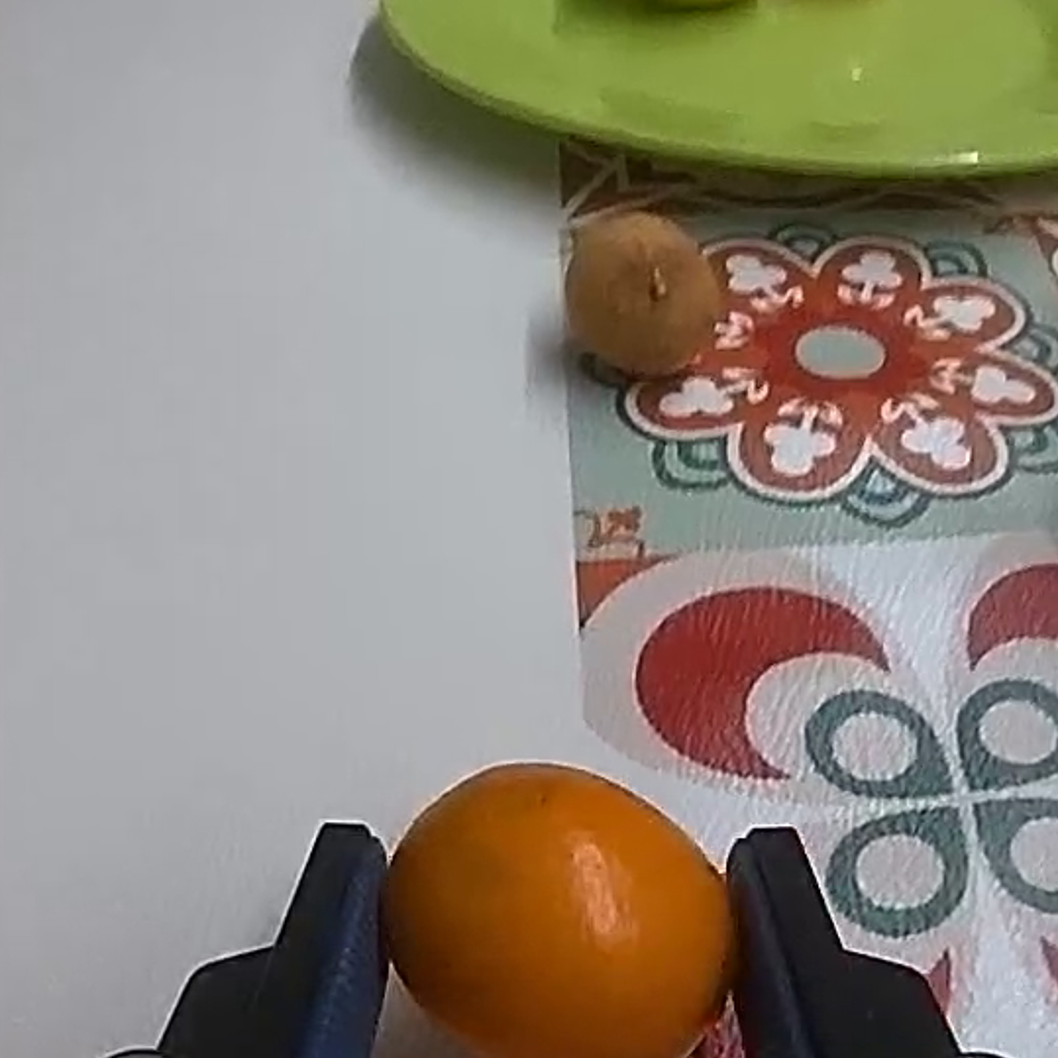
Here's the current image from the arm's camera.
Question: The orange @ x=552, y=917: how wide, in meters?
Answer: 0.034 m

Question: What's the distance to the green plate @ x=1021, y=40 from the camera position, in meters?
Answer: 0.288 m

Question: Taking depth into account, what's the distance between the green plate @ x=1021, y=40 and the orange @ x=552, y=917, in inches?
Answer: 11.1 in

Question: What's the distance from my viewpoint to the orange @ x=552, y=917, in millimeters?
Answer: 103 mm

